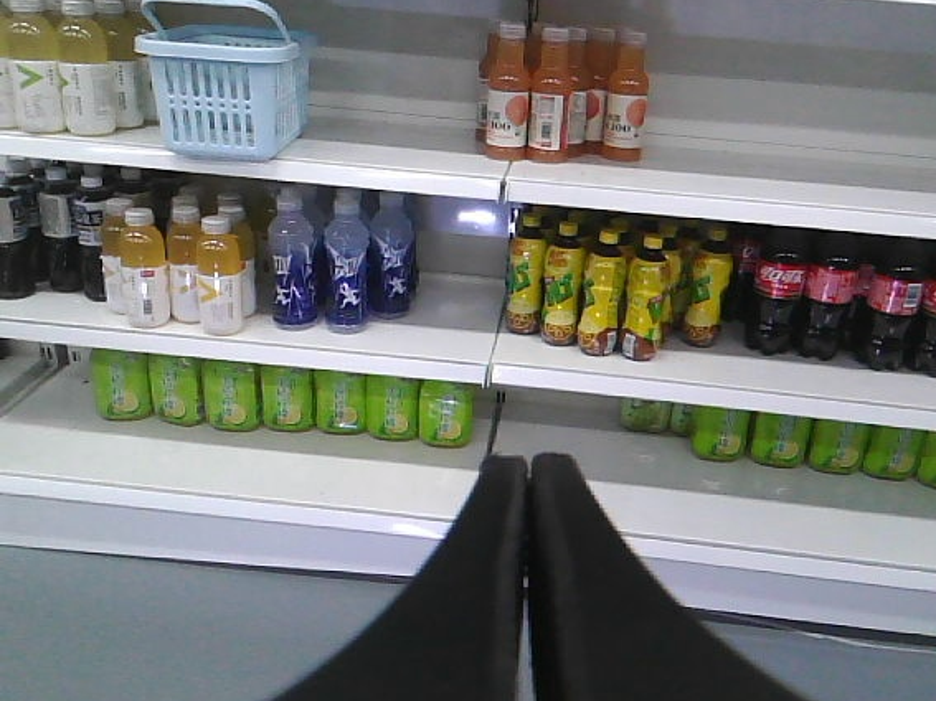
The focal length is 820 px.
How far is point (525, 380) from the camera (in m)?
1.27
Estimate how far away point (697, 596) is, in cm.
135.9
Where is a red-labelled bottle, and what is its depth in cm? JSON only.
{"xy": [786, 246], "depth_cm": 132.3}
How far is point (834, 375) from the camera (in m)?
1.33
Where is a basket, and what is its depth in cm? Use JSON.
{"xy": [228, 81], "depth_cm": 108.7}
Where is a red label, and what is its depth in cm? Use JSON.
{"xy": [780, 279], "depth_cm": 132.2}
